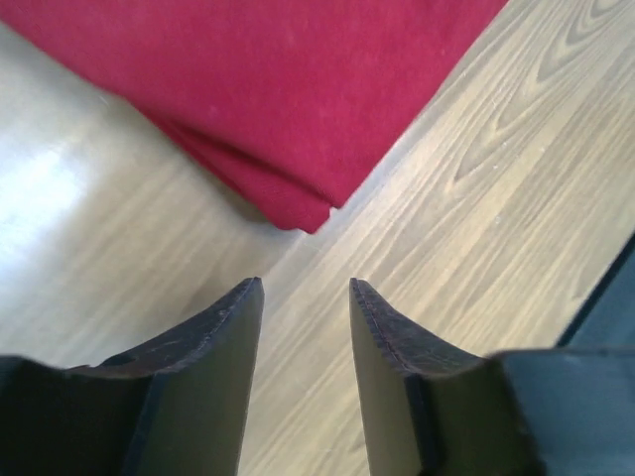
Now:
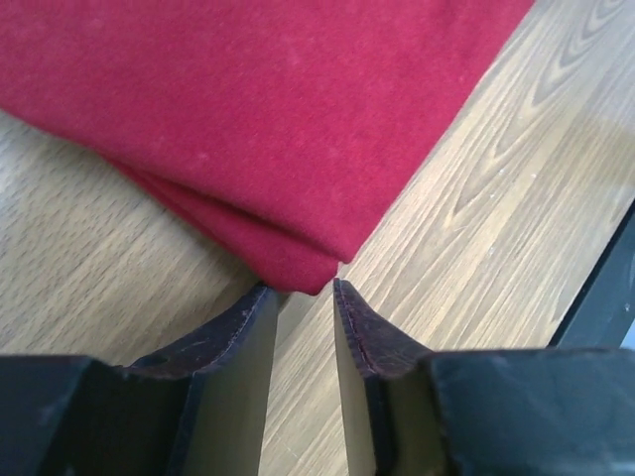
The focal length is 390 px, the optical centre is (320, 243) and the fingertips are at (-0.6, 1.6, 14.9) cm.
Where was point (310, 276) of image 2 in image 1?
[305, 216]
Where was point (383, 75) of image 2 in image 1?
[368, 51]
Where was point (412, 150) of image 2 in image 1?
[395, 113]
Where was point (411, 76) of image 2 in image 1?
[394, 51]
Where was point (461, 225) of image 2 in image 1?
[463, 193]
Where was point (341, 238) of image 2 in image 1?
[332, 184]
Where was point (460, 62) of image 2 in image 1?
[442, 39]
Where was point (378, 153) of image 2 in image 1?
[363, 114]
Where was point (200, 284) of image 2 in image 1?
[220, 222]
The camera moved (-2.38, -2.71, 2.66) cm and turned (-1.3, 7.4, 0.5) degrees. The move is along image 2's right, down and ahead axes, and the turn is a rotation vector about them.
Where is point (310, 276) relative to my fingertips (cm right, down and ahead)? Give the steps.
Same point in image 1: (305, 216)
Lens distortion: small
Without the rotation = (305, 216) rotated by (1.3, -7.4, -0.5) degrees = (254, 207)
Disparity in y = 207 - 276 = -69 px
Pixels from centre = 207 - 243 = -36 px
Depth = (focal length * move down - pixels from centre * move ahead) / disparity = (390 * (-2.71) - (-36) * 2.66) / (-69) = (-1056.9 - (-95.76)) / (-69) = -961.14 / (-69) = 13.9 cm
Right of the camera = (x - centre x) * depth / focal length = (310 - 320) * 13.9 / 390 = -0.4 cm
Down from the camera = (y - centre y) * depth / focal length = (276 - 243) * 13.9 / 390 = 1.2 cm
Offset = (right, down, depth) - fingertips = (-0.4, 1.2, 13.9) - (-0.6, 1.6, 14.9) = (0.2, -0.4, -1.0) cm
If I closed now, would that point be between the fingertips? yes
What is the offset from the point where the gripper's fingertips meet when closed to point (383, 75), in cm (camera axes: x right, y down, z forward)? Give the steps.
Same point in image 1: (368, 51)
Lens distortion: small
Without the rotation = (368, 51) rotated by (1.3, -7.4, -0.5) degrees = (316, 41)
Disparity in x = 316 - 383 = -67 px
Pixels from centre = 316 - 320 = -4 px
Depth = (focal length * move right - pixels from centre * move ahead) / disparity = (390 * (-2.38) - (-4) * 2.66) / (-67) = (-928.2 - (-10.64)) / (-67) = -917.56 / (-67) = 13.7 cm
Right of the camera = (x - centre x) * depth / focal length = (383 - 320) * 13.7 / 390 = 2.2 cm
Down from the camera = (y - centre y) * depth / focal length = (75 - 243) * 13.7 / 390 = -5.9 cm
Offset = (right, down, depth) - fingertips = (2.2, -5.9, 13.7) - (-0.6, 1.6, 14.9) = (2.8, -7.5, -1.2) cm
If I closed now, would that point be between the fingertips? no
